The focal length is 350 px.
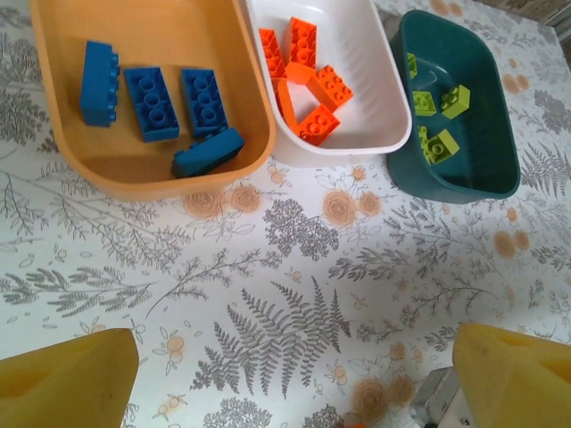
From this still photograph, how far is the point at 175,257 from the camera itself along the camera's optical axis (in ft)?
0.990

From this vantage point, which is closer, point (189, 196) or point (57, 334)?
point (57, 334)

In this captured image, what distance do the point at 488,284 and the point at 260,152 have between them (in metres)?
0.345

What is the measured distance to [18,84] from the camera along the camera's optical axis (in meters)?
0.290

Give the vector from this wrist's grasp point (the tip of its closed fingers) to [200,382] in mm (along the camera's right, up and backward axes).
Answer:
(-74, -103, -188)

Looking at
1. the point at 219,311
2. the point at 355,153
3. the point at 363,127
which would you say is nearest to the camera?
the point at 219,311

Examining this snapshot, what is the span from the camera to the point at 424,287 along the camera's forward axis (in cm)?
39.9

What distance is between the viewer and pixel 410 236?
412 mm

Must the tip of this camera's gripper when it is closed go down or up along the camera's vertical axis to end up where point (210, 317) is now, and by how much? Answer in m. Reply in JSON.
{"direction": "down", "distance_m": 0.055}

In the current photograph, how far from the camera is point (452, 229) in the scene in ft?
1.452

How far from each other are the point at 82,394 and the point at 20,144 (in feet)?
0.943

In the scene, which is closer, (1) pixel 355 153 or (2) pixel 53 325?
(2) pixel 53 325

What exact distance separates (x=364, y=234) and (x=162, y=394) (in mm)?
247

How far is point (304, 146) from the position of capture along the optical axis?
1.009 feet

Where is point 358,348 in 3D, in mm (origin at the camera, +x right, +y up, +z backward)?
(70, -133, -346)

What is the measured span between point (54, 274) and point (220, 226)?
5.35 inches

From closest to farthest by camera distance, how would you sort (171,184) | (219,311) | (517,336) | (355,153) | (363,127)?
(517,336) → (171,184) → (219,311) → (355,153) → (363,127)

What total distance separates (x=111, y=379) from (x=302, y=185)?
0.305m

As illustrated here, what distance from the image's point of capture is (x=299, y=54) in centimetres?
38.0

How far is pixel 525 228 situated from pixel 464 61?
10.17 inches

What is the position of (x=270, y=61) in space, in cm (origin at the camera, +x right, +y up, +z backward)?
(-1.9, 16.5, -37.2)

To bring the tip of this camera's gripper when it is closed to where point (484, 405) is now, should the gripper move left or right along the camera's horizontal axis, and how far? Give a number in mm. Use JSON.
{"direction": "right", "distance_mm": 44}

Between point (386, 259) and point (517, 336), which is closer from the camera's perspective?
point (517, 336)

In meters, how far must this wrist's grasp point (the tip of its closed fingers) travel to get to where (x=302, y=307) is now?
0.247

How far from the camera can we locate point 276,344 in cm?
31.5

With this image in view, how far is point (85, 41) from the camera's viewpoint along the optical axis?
319 mm

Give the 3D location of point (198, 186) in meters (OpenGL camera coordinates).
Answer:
(-0.069, 0.021, -0.265)
